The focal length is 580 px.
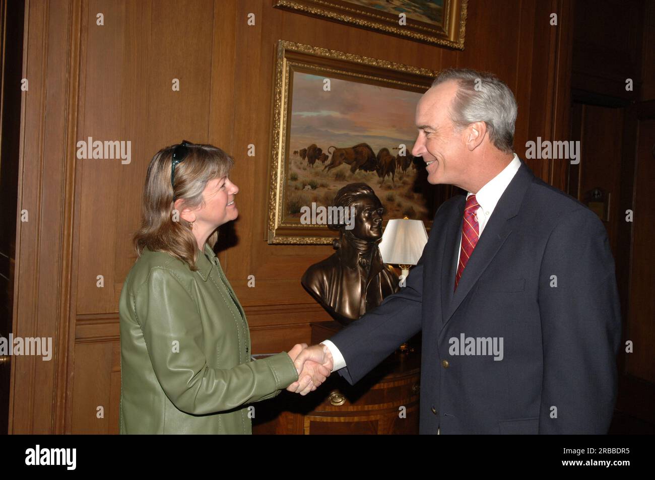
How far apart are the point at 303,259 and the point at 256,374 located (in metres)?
2.03

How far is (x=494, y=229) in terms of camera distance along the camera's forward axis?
7.32ft

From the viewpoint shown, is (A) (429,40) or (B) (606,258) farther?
(A) (429,40)

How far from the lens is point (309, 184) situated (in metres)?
4.22

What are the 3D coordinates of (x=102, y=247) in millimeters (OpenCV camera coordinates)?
(-1336, 42, 3449)

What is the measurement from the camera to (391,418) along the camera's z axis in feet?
11.8

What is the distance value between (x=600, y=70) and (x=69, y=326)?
222 inches

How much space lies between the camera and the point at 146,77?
3.54m

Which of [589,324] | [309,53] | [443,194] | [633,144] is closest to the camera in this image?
[589,324]

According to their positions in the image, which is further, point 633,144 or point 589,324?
point 633,144

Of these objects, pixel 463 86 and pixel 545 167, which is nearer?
pixel 463 86

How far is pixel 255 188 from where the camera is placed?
402 cm

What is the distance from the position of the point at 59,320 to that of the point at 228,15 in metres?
2.17

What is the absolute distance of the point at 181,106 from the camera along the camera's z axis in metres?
3.68

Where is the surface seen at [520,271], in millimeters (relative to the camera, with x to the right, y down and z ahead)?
(703, 114, 2113)

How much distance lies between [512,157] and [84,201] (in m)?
2.39

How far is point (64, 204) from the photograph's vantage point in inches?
129

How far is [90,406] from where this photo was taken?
3.44 metres

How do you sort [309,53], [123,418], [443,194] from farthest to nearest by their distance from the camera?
[443,194] → [309,53] → [123,418]

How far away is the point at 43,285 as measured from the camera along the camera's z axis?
10.6ft

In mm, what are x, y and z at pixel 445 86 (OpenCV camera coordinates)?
(505, -658, 2494)

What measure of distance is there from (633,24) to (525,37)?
63.8 inches

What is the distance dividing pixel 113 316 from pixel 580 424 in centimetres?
265
